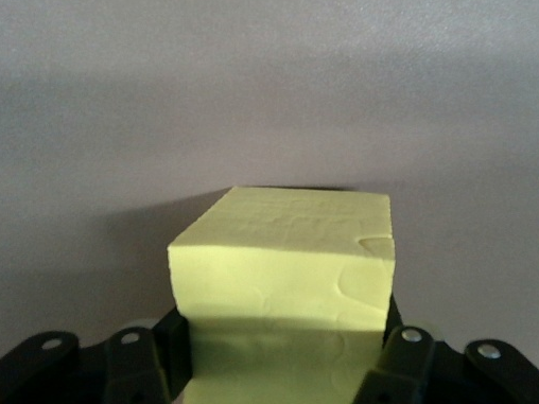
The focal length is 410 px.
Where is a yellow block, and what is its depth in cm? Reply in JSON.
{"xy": [281, 274], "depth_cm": 11.1}
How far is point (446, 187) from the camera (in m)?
0.190
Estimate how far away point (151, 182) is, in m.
0.160
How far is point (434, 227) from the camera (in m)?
0.193
